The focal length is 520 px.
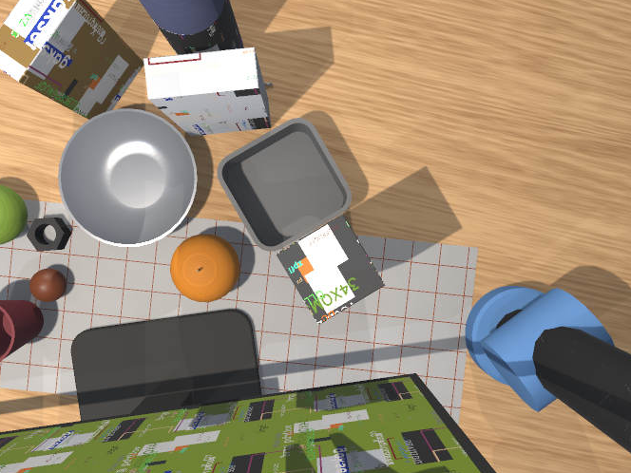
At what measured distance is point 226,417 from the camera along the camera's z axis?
483mm

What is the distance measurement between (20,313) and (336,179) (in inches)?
15.20

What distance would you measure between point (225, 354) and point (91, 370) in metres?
0.16

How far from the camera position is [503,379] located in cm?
61.2

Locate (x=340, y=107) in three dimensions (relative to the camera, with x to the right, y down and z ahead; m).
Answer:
(0.031, -0.157, 0.643)

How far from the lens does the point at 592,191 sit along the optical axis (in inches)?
25.58

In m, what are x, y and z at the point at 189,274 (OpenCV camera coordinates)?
(-0.137, 0.041, 0.568)

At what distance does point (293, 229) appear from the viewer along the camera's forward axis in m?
0.64

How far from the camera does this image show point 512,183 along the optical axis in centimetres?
64.8

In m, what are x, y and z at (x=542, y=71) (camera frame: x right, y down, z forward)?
(0.279, -0.203, 0.648)

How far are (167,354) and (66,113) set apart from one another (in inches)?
12.50

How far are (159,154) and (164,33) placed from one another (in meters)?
0.17

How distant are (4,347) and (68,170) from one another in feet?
0.72

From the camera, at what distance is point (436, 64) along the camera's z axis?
645 millimetres

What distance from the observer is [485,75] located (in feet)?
2.12

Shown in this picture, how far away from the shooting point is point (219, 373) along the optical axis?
63.0cm

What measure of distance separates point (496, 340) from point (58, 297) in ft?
1.63

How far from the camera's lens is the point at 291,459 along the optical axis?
1.222 feet
